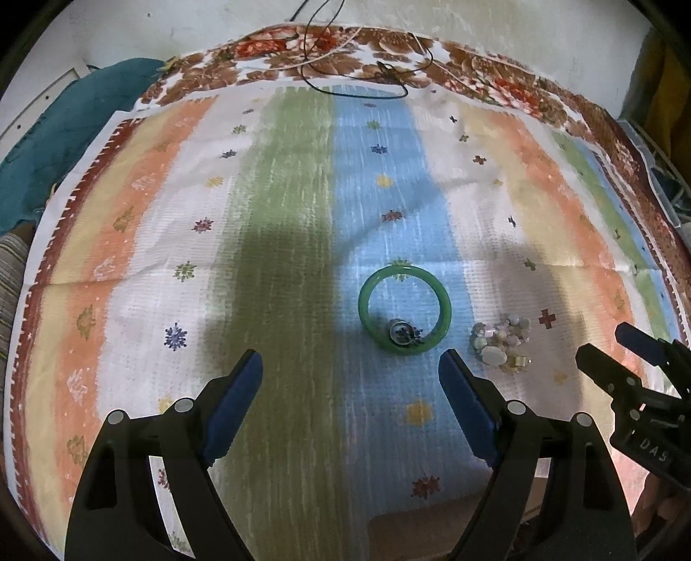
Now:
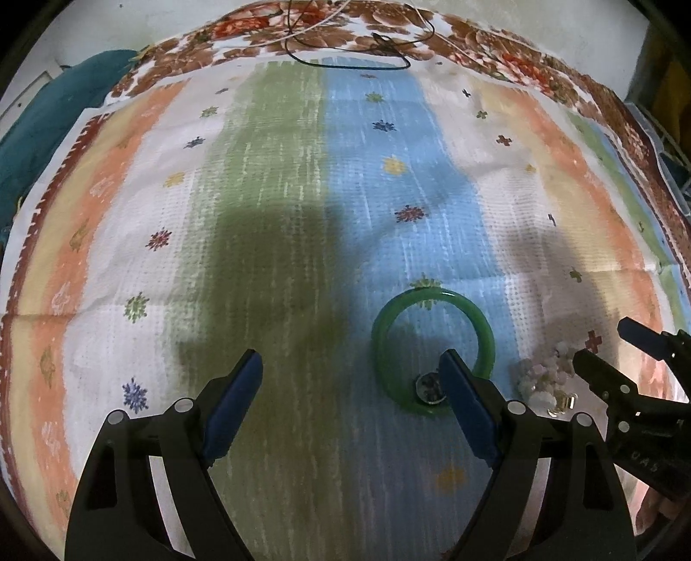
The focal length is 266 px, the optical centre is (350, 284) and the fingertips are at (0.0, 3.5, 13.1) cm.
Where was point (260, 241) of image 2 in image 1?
[283, 230]
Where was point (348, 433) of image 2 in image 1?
[340, 363]
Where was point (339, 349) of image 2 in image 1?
[337, 303]
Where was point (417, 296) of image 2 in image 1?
[393, 271]
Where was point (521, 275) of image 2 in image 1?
[478, 262]
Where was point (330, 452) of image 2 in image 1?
[326, 377]
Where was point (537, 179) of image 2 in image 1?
[502, 191]
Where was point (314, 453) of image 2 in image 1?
[314, 378]
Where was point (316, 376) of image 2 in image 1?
[319, 320]
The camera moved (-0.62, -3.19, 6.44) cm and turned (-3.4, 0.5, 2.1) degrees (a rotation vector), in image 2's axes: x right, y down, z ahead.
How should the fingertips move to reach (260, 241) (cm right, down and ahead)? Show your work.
In image 1: (283, 230)
Lens distortion: small
Corrected for the turn = (283, 230) rotated by (3.4, -0.5, -2.1) degrees = (277, 216)
Disparity in y = 216 − 241 = -25 px
Pixels from centre = 216 − 284 = -68 px
Depth = (focal length × move down − pixels from centre × move ahead) ÷ disparity = (266 × (-3.19) − (-68) × 6.44) ÷ (-25) = (-848.54 − (-437.92)) ÷ (-25) = -410.62 ÷ (-25) = 16.4 cm
Right of the camera ≈ -5.8 cm
Down from the camera ≈ -2.8 cm
Offset = (right, down, depth) − fingertips = (-5.8, -2.8, 16.4) − (0.0, 3.5, 13.1) = (-5.8, -6.3, 3.3) cm
If I closed now, would that point be between the fingertips? no
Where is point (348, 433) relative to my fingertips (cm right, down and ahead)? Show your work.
In image 1: (340, 363)
Lens distortion: too large to triangulate
Depth by eye ≈ 12.3 cm
Right of the camera ≈ -0.1 cm
Down from the camera ≈ 7.7 cm
Offset = (right, down, depth) − fingertips = (-0.1, 7.7, 12.3) − (0.0, 3.5, 13.1) = (-0.1, 4.2, -0.8) cm
If I closed now, would that point be between the fingertips? no
